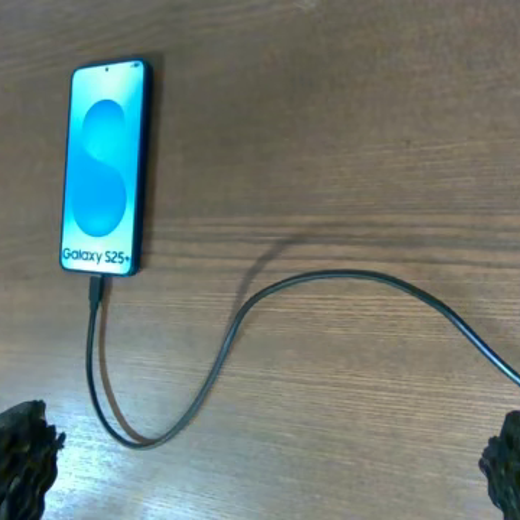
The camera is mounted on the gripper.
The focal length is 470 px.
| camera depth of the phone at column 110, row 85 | 35 centimeters |
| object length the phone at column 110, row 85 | 16 centimeters |
